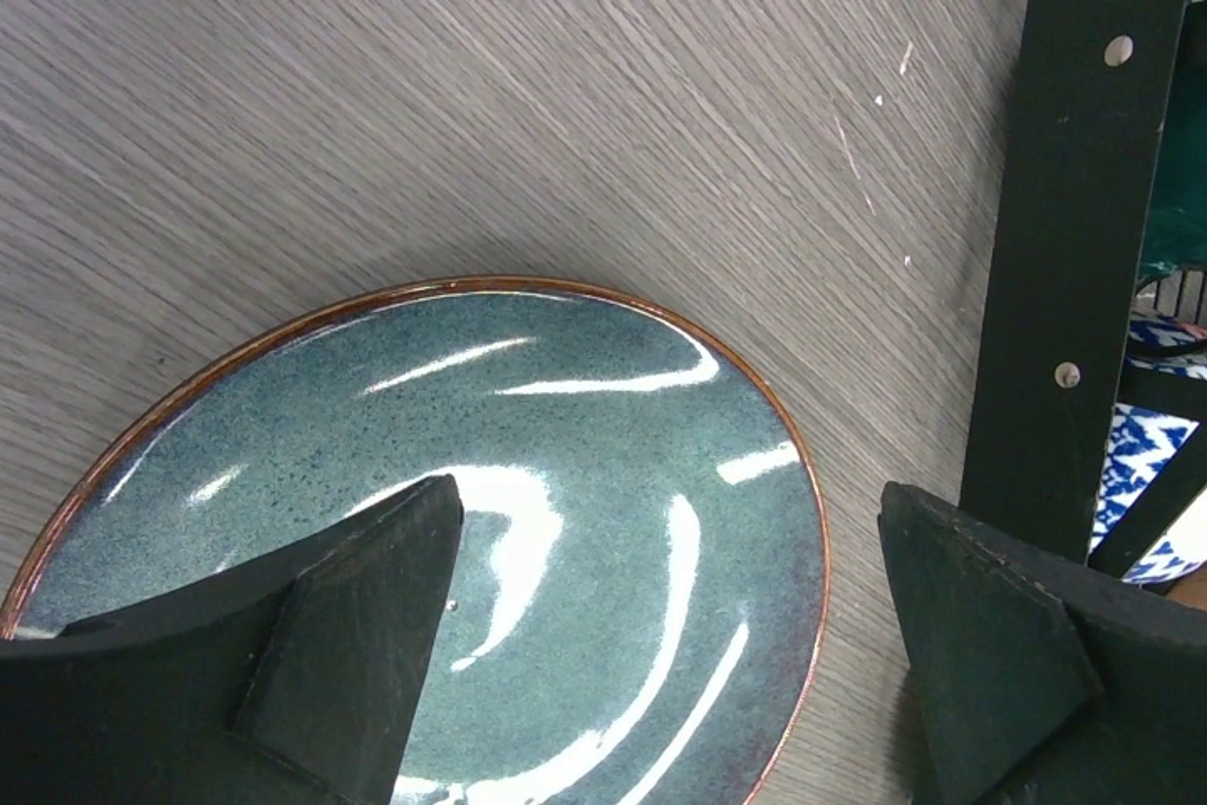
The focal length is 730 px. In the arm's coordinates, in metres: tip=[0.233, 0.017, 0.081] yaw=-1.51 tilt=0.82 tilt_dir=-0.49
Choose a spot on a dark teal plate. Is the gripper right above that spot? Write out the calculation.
Dark teal plate: at (629, 644)
Spot straight below the gripper: (564, 434)
Gap right in the picture ~ 0.023 m
Gap up in the picture ~ -0.075 m
Picture right, in the arm's axes = (cos(yaw), sin(yaw)) = (cos(-1.51), sin(-1.51)) = (0.061, -0.998)
Picture up, in the arm's axes = (-sin(yaw), cos(yaw)) = (0.998, 0.061)
Move = gap right * picture right + gap up * picture up = 0.023 * (0.061, -0.998) + (-0.075) * (0.998, 0.061) = (-0.073, -0.028) m
Target = tip + move = (0.233, 0.017) + (-0.073, -0.028) = (0.160, -0.011) m
Distance to move = sqrt((-0.073)**2 + (-0.028)**2) = 0.078 m
Lined up (within 0.02 m)? 0.078 >= 0.02, so no
